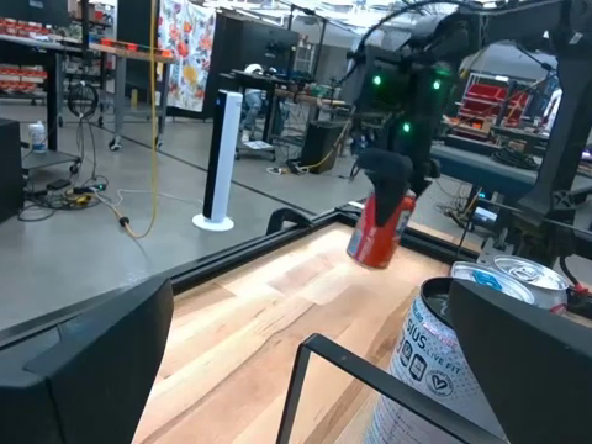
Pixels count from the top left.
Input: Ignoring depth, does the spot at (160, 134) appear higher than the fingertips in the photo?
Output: Yes.
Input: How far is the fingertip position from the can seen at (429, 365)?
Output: 8.7 centimetres.
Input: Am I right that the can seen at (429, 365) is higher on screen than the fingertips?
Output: No.
